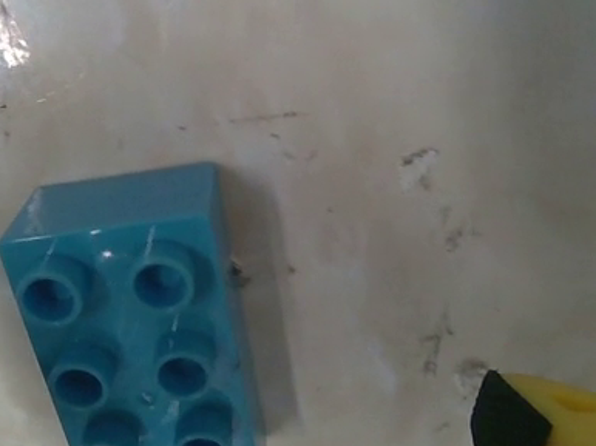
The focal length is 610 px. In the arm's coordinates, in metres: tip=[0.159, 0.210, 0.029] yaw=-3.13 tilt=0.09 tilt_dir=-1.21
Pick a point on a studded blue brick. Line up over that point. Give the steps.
Studded blue brick: at (115, 261)
Where the gripper would land: (224, 380)
Error right in the picture ≈ -0.016 m
Error up in the picture ≈ 0.022 m
Picture right, in the arm's axes = (cos(yaw), sin(yaw)) = (cos(-3.13), sin(-3.13)) = (-1.000, -0.012)
Picture up, in the arm's axes = (-sin(yaw), cos(yaw)) = (0.012, -1.000)
Move = error right × picture right + error up × picture up = -0.016 × (-1.000, -0.012) + 0.022 × (0.012, -1.000) = (0.016, -0.022) m
New position = tip + move = (0.159, 0.210) + (0.016, -0.022) = (0.175, 0.188) m
Distance to move = √(0.016² + (-0.022)²) = 0.027 m
Lined up already (within 0.02 m)? 0.027 ≥ 0.02, so no
